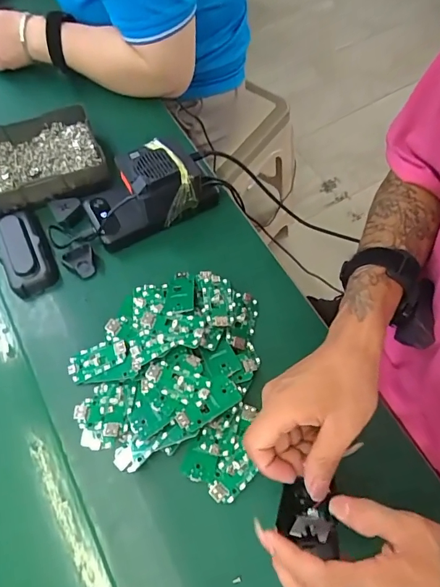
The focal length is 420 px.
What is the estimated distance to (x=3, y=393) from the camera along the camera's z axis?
0.638 meters

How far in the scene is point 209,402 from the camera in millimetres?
396

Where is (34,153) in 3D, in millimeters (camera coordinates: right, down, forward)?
(-244, -184, 547)

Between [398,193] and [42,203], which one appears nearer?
[398,193]

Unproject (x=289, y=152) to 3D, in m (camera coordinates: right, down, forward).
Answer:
(0.171, -0.346, 1.023)

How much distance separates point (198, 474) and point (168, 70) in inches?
20.40

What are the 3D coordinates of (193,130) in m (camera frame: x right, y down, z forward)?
(-0.047, -0.292, 0.746)

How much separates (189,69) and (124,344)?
41.3cm

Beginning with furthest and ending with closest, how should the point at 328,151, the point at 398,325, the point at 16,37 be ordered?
the point at 328,151 > the point at 16,37 > the point at 398,325

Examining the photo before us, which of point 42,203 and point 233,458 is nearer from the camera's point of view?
point 233,458

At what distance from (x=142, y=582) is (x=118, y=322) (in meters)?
0.238

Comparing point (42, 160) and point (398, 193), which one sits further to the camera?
point (42, 160)

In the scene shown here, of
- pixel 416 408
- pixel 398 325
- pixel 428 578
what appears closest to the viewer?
pixel 428 578

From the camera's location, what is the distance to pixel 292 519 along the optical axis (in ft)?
1.050

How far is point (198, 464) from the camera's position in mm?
389

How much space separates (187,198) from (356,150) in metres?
1.198

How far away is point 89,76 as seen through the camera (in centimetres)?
60.6

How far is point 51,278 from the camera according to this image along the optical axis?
18.62 inches

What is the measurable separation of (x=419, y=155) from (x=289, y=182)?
0.706 m

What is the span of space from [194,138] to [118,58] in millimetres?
217

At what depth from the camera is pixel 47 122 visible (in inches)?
21.57

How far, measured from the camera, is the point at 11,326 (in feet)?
1.526

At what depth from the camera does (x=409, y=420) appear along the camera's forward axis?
0.455 m
